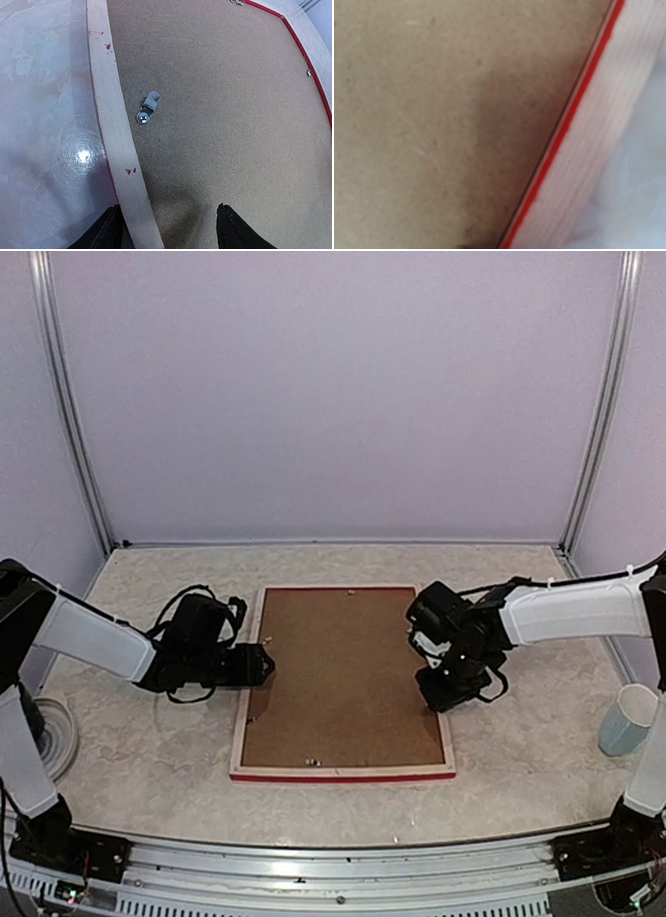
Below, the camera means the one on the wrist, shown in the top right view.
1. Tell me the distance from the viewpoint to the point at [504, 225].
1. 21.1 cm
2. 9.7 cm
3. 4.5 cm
2
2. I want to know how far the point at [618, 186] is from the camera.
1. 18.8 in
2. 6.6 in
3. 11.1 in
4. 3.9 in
4
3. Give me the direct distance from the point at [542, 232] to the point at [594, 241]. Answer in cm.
3.0 cm
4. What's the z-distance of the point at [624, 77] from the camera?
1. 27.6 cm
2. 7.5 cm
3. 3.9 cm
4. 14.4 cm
2
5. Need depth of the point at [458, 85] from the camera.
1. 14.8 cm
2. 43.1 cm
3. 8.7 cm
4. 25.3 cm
3
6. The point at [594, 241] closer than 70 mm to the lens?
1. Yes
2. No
2
